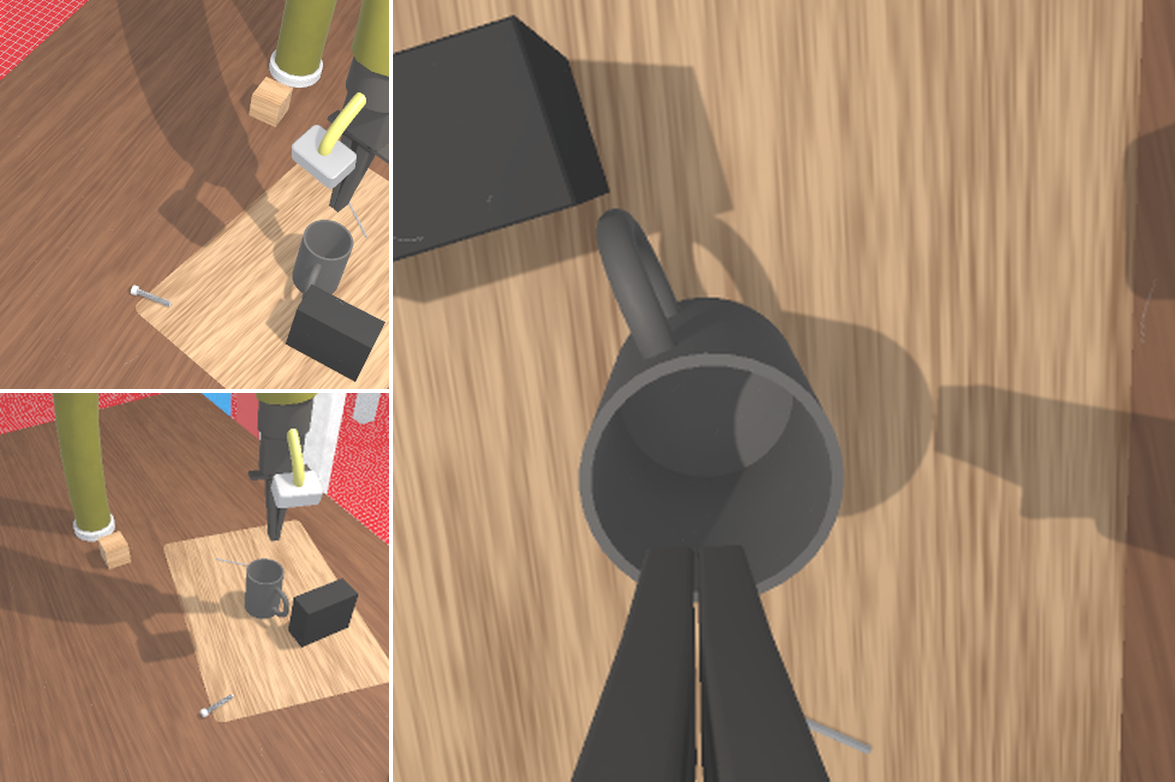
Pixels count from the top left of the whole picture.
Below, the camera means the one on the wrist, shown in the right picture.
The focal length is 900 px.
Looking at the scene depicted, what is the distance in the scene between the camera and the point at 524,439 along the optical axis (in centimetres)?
30.4

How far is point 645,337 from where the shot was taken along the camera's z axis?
220 mm

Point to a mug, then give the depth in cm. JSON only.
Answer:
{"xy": [704, 428], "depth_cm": 30.6}

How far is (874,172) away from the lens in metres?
0.294

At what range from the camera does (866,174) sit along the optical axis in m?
0.294

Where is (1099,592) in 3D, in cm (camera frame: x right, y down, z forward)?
(11.6, 7.4, 34.1)

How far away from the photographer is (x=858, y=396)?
31.2 cm

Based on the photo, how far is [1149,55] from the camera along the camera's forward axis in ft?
0.966

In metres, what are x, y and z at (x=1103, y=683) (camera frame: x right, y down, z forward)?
(0.121, 0.111, 0.351)

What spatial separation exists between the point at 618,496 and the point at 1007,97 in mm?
176

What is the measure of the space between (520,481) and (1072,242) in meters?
0.204

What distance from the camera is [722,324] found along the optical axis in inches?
9.83

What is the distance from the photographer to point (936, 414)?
0.317m
